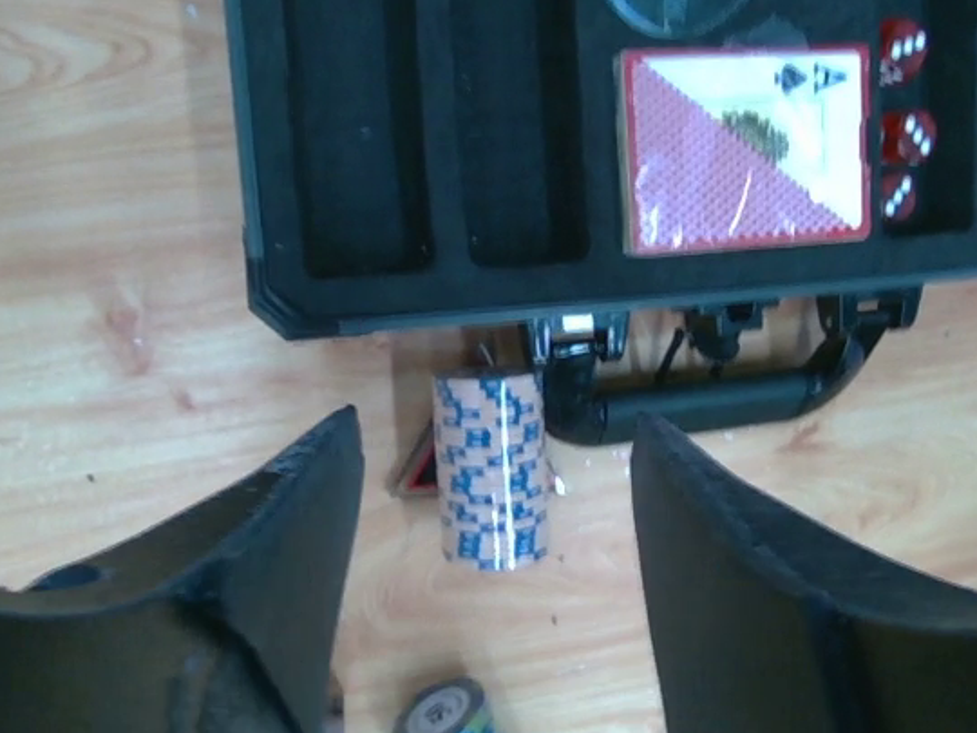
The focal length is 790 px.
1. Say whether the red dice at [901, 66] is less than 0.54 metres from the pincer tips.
yep
